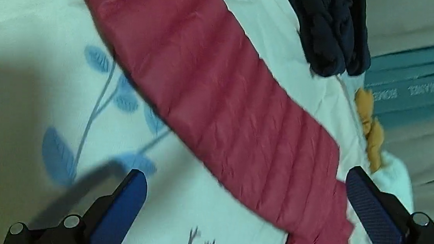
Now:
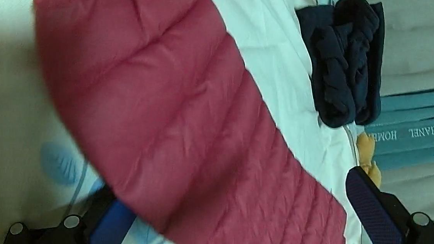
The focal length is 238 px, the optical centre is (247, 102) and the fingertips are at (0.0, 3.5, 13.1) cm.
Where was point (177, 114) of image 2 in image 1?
[175, 29]
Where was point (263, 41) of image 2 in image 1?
out of view
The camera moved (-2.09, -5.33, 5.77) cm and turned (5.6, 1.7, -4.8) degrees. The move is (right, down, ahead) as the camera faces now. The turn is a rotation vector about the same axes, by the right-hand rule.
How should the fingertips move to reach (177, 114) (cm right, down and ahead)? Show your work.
In image 1: (175, 29)
Lens distortion: too large to triangulate
Depth ~ 13.5 cm
Right of the camera = (x - centre x) * depth / focal length = (177 - 247) * 13.5 / 238 = -4.0 cm
Down from the camera = (y - centre y) * depth / focal length = (114 - 102) * 13.5 / 238 = 0.7 cm
Offset = (right, down, depth) - fingertips = (-4.0, 0.7, 13.5) - (0.0, 3.5, 13.1) = (-4.0, -2.8, 0.4) cm
Would closing now pinch that exact spot? no
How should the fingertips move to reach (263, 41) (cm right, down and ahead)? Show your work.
In image 1: out of view, so can't triangulate
Depth ~ 32.1 cm
Right of the camera ~ 2.2 cm
Down from the camera ~ -8.4 cm
Offset = (right, down, depth) - fingertips = (2.2, -8.4, 32.1) - (0.0, 3.5, 13.1) = (2.2, -11.9, 19.0) cm
Would closing now pinch that exact spot? no
